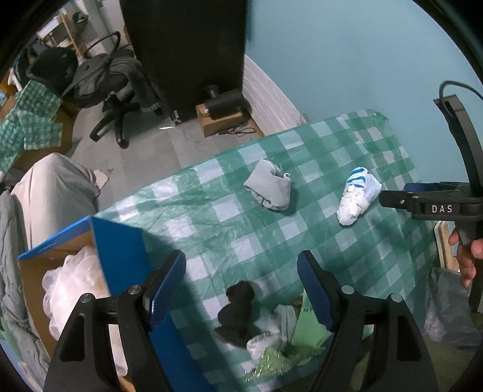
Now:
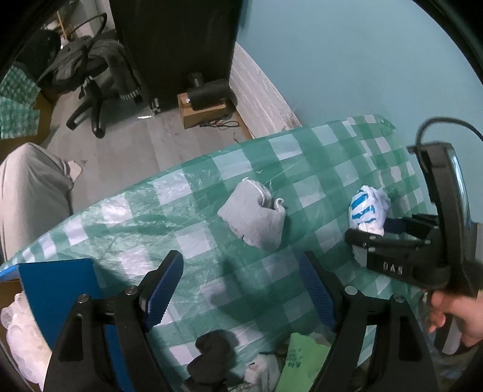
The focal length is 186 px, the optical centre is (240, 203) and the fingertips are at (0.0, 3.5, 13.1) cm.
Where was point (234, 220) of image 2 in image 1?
[255, 186]
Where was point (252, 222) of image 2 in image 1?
[267, 186]
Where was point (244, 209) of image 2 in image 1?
[262, 177]
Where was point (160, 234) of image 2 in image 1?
[201, 204]
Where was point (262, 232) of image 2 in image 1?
[275, 193]
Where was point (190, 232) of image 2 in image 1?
[224, 201]
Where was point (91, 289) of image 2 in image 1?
[140, 251]
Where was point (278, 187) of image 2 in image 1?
[286, 169]
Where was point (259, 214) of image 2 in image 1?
[272, 180]
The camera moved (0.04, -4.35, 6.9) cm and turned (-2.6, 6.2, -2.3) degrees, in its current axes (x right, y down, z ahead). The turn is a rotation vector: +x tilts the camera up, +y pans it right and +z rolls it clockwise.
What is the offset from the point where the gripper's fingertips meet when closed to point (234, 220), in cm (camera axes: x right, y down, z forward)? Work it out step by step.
Match in image 1: (255, 186)
Lens distortion: small
Corrected for the turn = (255, 186) rotated by (2.6, -6.2, 2.3) degrees = (236, 178)
Disparity in y = 178 - 220 = -42 px
Pixels from centre = 178 - 203 = -25 px
Depth = (focal length * move down - pixels from centre * move ahead) / disparity = (186 * (-4.35) - (-25) * 6.9) / (-42) = (-809.1 - (-172.5)) / (-42) = -636.6 / (-42) = 15.2 cm
Right of the camera = (x - centre x) * depth / focal length = (234 - 240) * 15.2 / 186 = -0.5 cm
Down from the camera = (y - centre y) * depth / focal length = (220 - 203) * 15.2 / 186 = 1.4 cm
From the fingertips = (right, down, depth) - fingertips = (-0.5, 1.4, 15.2) - (0.0, 3.5, 13.1) = (-0.5, -2.1, 2.1) cm
Between the fingers? no
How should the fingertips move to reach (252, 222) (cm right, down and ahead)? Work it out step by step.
Match in image 1: (267, 186)
Lens distortion: small
Corrected for the turn = (267, 186) rotated by (2.6, -6.2, 2.3) degrees = (248, 178)
Disparity in y = 178 - 222 = -44 px
Pixels from centre = 178 - 203 = -25 px
Depth = (focal length * move down - pixels from centre * move ahead) / disparity = (186 * (-4.35) - (-25) * 6.9) / (-44) = (-809.1 - (-172.5)) / (-44) = -636.6 / (-44) = 14.5 cm
Right of the camera = (x - centre x) * depth / focal length = (252 - 240) * 14.5 / 186 = 0.9 cm
Down from the camera = (y - centre y) * depth / focal length = (222 - 203) * 14.5 / 186 = 1.5 cm
From the fingertips = (right, down, depth) - fingertips = (0.9, 1.5, 14.5) - (0.0, 3.5, 13.1) = (0.9, -2.0, 1.4) cm
Between the fingers? no
